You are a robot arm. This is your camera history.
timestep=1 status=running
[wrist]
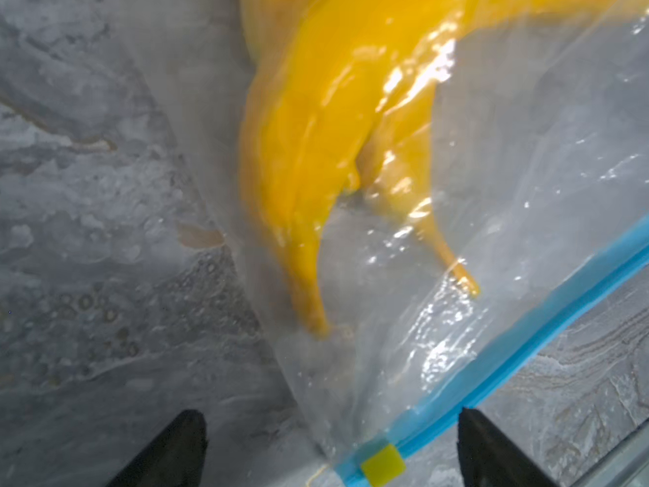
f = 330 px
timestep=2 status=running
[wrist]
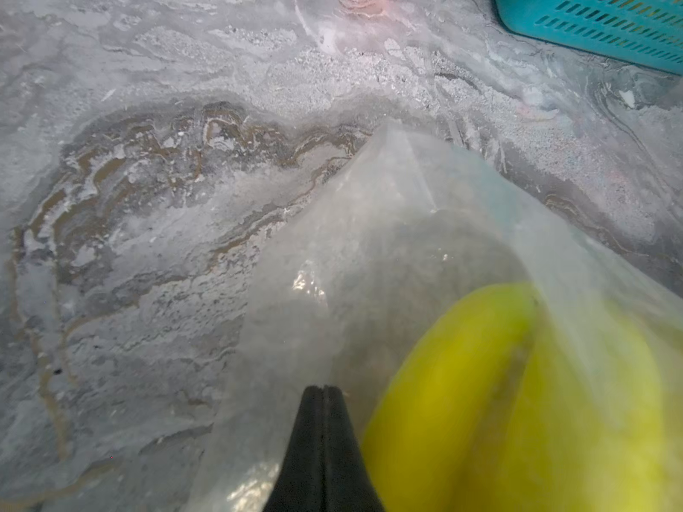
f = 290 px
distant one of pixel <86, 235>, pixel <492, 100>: pixel <492, 100>
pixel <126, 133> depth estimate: 11.8 centimetres
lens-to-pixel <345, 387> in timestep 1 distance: 12.9 centimetres
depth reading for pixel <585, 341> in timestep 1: 18.6 centimetres
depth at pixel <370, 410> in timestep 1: 13.3 centimetres
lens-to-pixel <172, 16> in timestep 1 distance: 10.9 centimetres
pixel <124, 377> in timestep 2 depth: 10.6 centimetres
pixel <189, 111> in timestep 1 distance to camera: 11.0 centimetres
